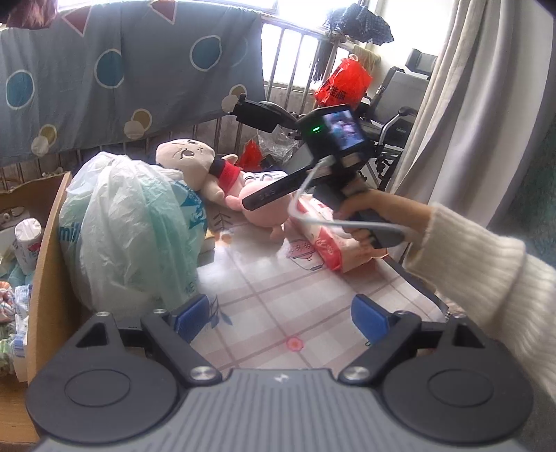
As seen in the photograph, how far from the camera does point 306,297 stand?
0.362m

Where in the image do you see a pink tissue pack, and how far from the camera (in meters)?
(326,247), 0.416 meters

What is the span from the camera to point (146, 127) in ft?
4.259

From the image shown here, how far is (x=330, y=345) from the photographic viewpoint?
0.302m

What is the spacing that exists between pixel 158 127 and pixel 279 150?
79.0cm

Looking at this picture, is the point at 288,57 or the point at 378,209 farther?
the point at 288,57

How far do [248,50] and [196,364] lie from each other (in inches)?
68.13

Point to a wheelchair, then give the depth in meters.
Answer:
(399, 115), 1.046 meters

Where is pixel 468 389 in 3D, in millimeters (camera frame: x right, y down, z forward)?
(47, 38, 43)

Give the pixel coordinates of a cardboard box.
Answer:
[45,261]

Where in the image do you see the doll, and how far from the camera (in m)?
(195,160), 0.437 m

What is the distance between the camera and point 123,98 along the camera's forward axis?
112.5 cm

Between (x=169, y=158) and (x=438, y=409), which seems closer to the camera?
(x=438, y=409)

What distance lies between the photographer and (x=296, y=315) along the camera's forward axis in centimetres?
33.4

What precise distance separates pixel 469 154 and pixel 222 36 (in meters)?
1.442

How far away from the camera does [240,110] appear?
3.803 ft

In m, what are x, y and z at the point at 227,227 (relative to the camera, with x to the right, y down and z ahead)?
(-0.089, -0.014, 0.454)

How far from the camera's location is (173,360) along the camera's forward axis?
0.208 ft

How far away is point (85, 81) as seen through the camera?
934 mm

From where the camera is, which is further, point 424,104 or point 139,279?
point 424,104

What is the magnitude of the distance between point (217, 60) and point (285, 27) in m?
0.521
